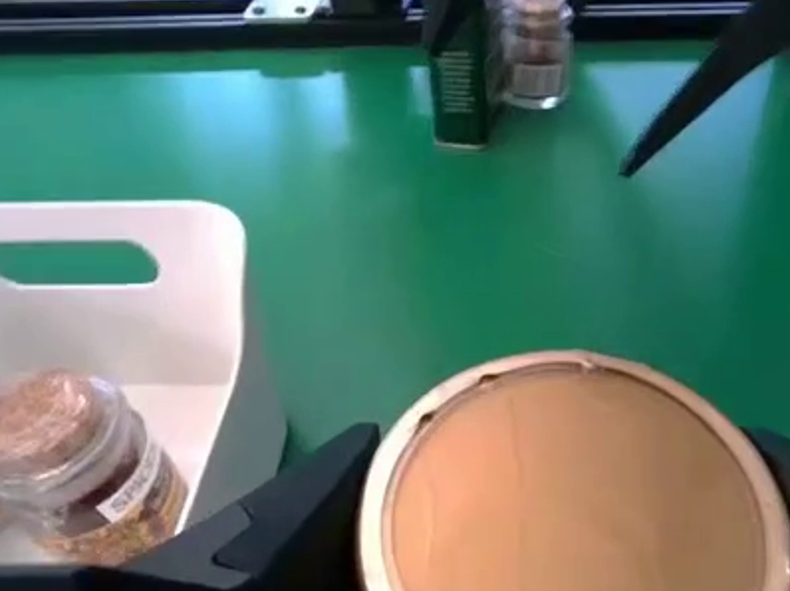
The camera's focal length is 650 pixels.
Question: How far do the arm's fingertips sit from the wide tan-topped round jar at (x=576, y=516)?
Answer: Close to 2.4 cm.

